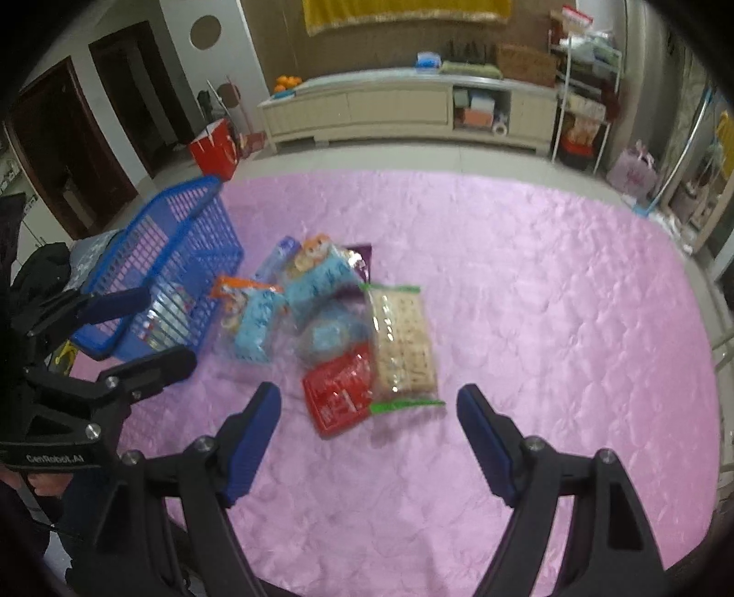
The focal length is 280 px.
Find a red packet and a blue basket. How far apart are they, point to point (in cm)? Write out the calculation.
Red packet: at (337, 395), depth ≈ 23.4 cm
Blue basket: at (170, 257), depth ≈ 22.2 cm
Difference across the image ≈ 20.9 cm
Depth difference = 23.4 - 22.2 = 1.2 cm
Straight-line distance = √(difference across the image² + depth difference²) = √(20.9² + 1.2²) = 20.9 cm
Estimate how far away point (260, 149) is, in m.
1.66
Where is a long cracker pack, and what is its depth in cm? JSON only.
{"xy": [404, 340], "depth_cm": 24.7}
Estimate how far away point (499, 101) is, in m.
1.03
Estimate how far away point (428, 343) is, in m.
0.25
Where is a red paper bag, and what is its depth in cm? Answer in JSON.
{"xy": [214, 147], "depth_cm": 126.2}
